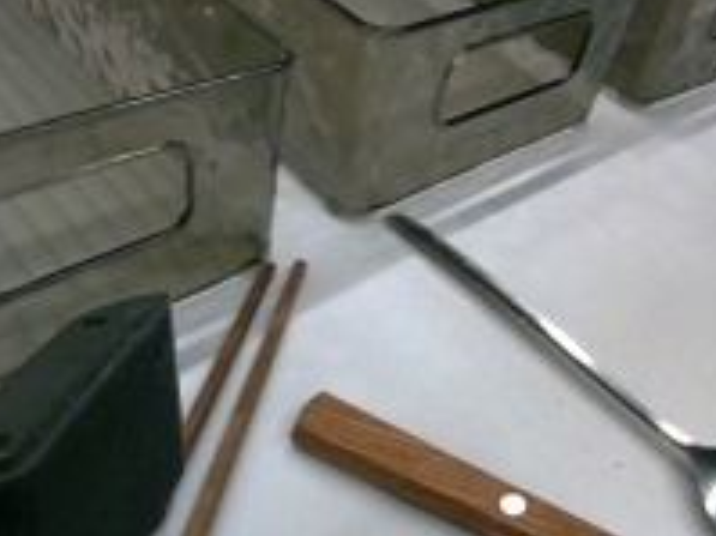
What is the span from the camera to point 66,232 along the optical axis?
0.849ft

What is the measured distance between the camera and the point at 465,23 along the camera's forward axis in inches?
9.92

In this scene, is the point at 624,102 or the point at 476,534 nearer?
the point at 476,534

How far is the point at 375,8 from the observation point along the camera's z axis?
41.0cm

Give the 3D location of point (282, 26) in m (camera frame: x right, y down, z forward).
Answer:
(-0.025, -0.080, 0.264)

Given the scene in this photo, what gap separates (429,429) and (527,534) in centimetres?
4.4

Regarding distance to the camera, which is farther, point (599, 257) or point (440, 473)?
point (599, 257)

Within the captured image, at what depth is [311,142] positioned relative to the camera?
0.926 feet

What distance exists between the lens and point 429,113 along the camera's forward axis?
0.273 m

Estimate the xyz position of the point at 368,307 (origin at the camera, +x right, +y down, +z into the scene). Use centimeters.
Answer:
(0.4, 1.3, 25.8)

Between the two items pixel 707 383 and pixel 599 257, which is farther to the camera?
pixel 599 257

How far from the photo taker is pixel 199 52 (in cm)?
25.2

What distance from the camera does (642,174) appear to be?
0.338m

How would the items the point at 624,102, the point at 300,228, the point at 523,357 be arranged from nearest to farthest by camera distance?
the point at 523,357 → the point at 300,228 → the point at 624,102

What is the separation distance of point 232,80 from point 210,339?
0.079 meters

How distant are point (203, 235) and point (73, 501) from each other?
6.58 inches

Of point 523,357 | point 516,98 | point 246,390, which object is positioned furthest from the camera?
point 516,98

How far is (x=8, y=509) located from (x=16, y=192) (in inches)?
5.37

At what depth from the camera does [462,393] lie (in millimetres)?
237

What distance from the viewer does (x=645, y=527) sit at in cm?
21.2

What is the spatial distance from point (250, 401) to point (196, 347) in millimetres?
27

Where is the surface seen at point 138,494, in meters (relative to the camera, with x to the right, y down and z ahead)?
(-0.023, 0.024, 0.084)

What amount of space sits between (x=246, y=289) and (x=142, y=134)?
0.075 meters
